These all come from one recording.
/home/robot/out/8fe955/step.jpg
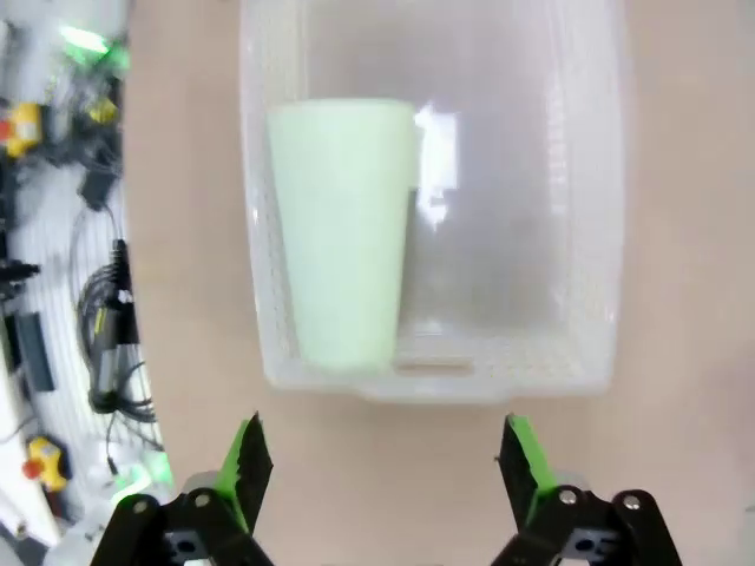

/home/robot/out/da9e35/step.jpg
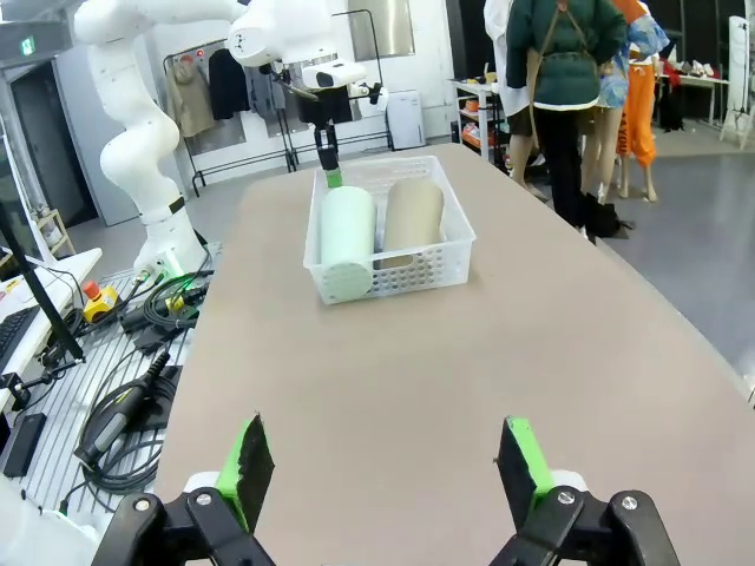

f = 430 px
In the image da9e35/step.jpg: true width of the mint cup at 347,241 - 0.070 meters.
